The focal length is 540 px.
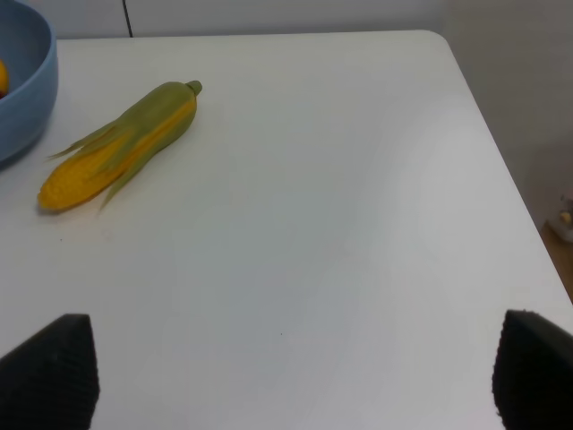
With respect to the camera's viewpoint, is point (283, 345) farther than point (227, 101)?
No

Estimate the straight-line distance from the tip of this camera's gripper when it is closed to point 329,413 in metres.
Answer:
0.277

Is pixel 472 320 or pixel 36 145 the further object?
pixel 36 145

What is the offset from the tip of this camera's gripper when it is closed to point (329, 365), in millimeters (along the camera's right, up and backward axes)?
(28, -77, -278)

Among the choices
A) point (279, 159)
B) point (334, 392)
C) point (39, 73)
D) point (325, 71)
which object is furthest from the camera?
point (325, 71)

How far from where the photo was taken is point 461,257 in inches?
18.10

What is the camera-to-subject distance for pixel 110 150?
47.9cm

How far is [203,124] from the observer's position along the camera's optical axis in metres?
0.563

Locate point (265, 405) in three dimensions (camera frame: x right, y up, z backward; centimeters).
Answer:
(-1.3, -13.0, -37.8)

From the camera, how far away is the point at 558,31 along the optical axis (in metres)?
0.695

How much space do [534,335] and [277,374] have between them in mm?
306

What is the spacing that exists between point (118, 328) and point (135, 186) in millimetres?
146

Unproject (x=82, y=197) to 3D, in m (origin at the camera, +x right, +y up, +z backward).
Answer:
(-0.177, 0.018, -0.478)

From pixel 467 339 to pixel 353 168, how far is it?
194mm

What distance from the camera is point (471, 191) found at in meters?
0.508

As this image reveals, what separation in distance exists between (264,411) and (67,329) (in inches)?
11.56

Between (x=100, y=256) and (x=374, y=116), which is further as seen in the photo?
(x=374, y=116)

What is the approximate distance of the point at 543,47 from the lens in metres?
0.715

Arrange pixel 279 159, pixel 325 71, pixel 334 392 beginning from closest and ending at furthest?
pixel 334 392
pixel 279 159
pixel 325 71

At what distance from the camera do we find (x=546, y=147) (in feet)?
2.923

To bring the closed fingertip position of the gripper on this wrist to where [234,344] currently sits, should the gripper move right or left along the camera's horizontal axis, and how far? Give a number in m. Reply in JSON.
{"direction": "left", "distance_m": 0.043}

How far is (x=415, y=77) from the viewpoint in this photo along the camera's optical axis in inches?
24.32

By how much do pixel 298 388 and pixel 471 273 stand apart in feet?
0.575

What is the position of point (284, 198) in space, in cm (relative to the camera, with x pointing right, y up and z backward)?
(0.0, 1.9, -50.0)

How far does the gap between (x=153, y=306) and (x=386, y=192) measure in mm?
234

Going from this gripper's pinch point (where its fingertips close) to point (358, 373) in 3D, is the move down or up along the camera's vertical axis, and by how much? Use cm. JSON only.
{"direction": "down", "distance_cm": 8.2}

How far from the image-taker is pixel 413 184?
0.512 metres
